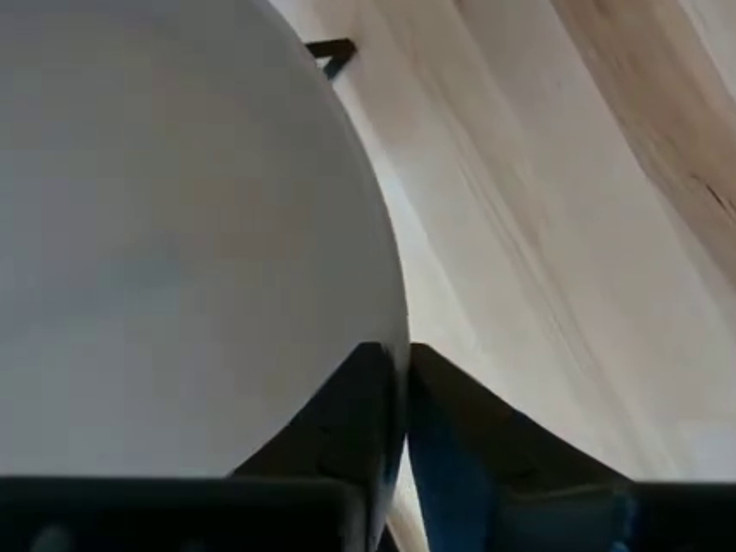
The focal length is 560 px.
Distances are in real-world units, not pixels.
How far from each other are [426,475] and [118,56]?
0.332 feet

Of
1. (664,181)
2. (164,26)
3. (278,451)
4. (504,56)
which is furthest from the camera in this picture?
(504,56)

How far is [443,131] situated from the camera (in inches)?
13.04

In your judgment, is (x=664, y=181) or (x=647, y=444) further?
(x=647, y=444)

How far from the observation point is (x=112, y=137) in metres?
0.12

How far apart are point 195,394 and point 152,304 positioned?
0.078 ft

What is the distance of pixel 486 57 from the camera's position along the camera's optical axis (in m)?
0.30

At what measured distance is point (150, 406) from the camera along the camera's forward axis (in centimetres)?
13.6

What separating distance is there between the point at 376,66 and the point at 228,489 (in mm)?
348

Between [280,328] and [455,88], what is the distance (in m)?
0.24

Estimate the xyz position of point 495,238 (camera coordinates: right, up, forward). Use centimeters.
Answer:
(7.4, 2.2, 32.7)

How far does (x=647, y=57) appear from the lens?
246mm

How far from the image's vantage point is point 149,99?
0.12 metres

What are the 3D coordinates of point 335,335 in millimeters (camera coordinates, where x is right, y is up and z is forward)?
(-7, -12, 114)

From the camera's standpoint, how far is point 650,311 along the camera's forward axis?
0.28 meters

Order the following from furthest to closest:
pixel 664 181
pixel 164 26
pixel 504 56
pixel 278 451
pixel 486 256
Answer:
1. pixel 486 256
2. pixel 504 56
3. pixel 664 181
4. pixel 164 26
5. pixel 278 451

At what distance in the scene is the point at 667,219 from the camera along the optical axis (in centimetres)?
26.0

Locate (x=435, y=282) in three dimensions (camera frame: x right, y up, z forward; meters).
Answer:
(0.044, -0.004, 0.369)

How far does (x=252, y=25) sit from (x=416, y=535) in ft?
1.47

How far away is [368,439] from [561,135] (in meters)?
0.25

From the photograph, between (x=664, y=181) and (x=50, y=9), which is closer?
(x=50, y=9)

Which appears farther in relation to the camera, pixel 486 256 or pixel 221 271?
pixel 486 256

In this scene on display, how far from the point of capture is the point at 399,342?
0.330 ft
